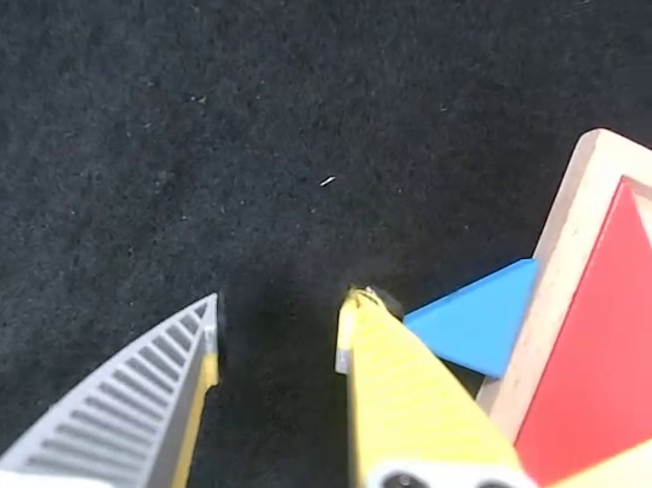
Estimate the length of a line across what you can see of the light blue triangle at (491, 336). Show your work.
Actual size ≈ 2.4 cm
Opposite edges: (467, 285), (506, 367)
Size in the image = √((506 − 467)² + (367 − 285)²) = 91 px
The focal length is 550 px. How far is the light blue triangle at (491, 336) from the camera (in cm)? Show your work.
Depth = focal length × actual size / size in the image = 550 × 2.4 / 91 = 14.5 cm
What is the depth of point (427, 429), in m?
0.088
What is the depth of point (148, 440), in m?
0.089
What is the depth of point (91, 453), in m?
0.086
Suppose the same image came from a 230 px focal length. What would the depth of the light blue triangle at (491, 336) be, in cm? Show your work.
Depth = focal length × actual size / size in the image = 230 × 2.4 / 91 = 6.1 cm
